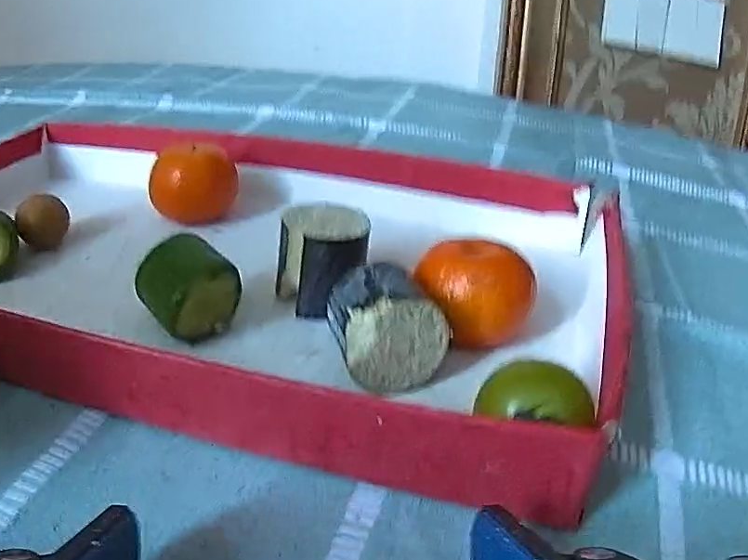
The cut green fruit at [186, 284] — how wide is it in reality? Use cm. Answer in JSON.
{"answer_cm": 3.9}
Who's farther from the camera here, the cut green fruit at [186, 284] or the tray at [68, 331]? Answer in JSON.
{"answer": "cut green fruit"}
